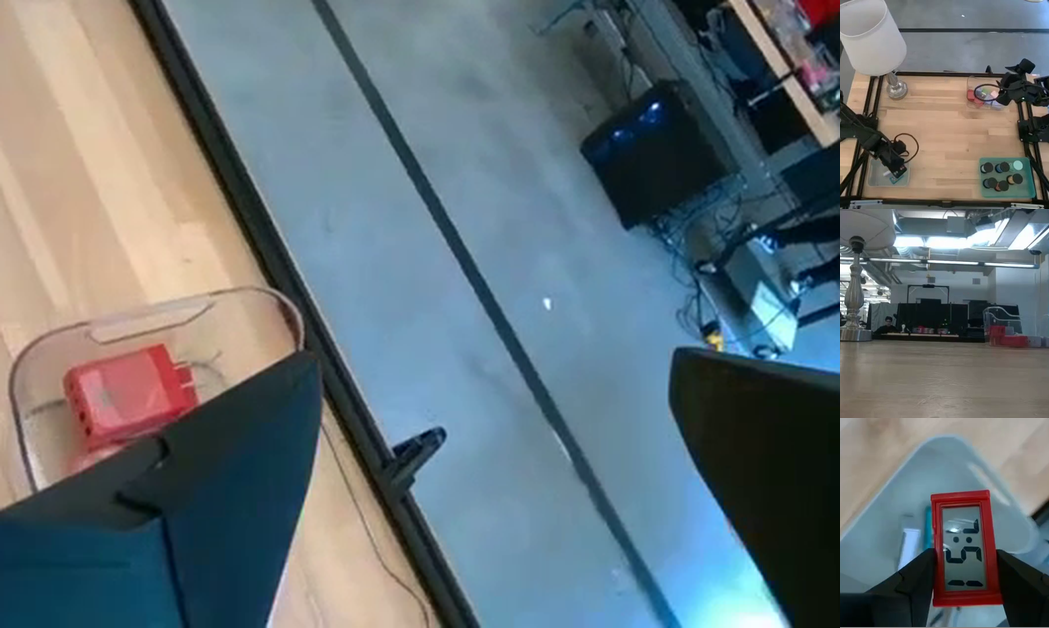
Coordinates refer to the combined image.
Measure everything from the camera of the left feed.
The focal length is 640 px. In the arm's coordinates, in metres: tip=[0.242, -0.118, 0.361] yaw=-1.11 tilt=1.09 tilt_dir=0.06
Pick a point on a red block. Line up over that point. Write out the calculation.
Red block: at (127, 397)
Where the gripper would land: (55, 601)
Error right in the image ≈ -0.003 m
Error up in the image ≈ 0.103 m
Image right, in the arm's axes = (cos(yaw), sin(yaw)) = (cos(-1.11), sin(-1.11)) = (0.445, -0.896)
Image up, in the arm's axes = (-sin(yaw), cos(yaw)) = (0.896, 0.445)
Move = error right * image right + error up * image up = -0.003 * (0.445, -0.896) + 0.103 * (0.896, 0.445) = (0.091, 0.049) m
Goal = tip + move = (0.242, -0.118) + (0.091, 0.049) = (0.333, -0.069) m
Distance to move = sqrt(0.091^2 + 0.049^2) = 0.103 m
Already lined up (within 0.02 m)? 0.103 >= 0.02, so no
